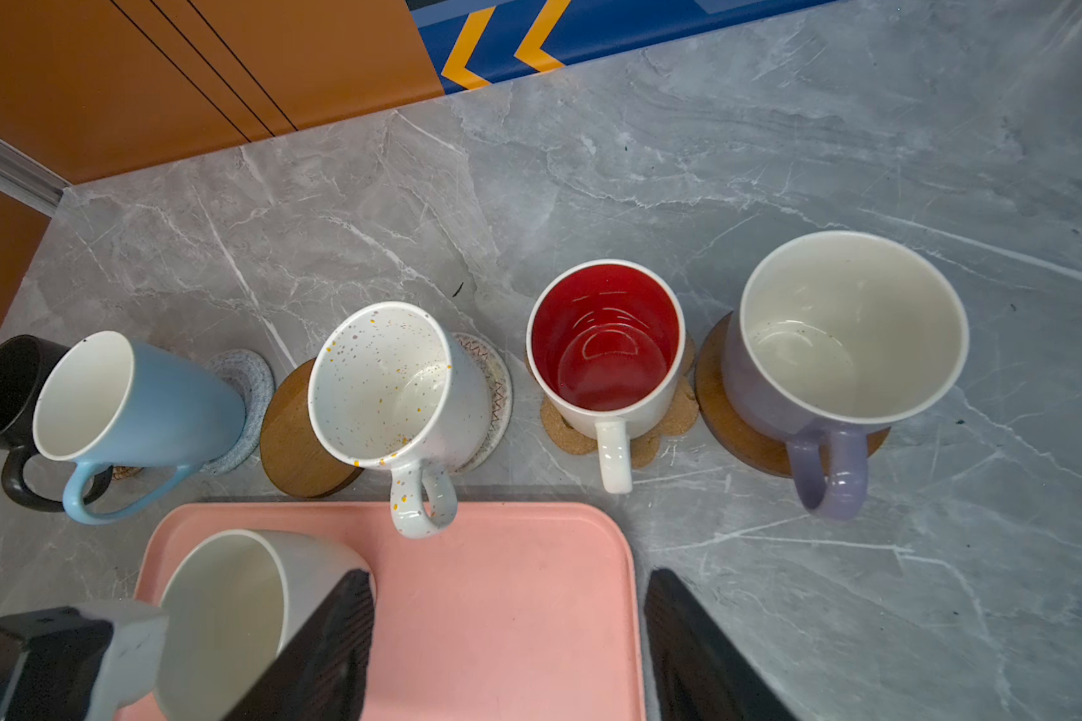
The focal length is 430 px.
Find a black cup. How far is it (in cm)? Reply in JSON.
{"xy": [4, 386], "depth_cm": 35.6}
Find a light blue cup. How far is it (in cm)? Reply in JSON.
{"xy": [133, 406], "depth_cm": 28.5}
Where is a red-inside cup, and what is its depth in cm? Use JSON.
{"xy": [605, 328], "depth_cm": 30.3}
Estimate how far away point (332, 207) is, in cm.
45.1
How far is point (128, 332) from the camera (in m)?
0.467
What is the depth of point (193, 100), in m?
0.512
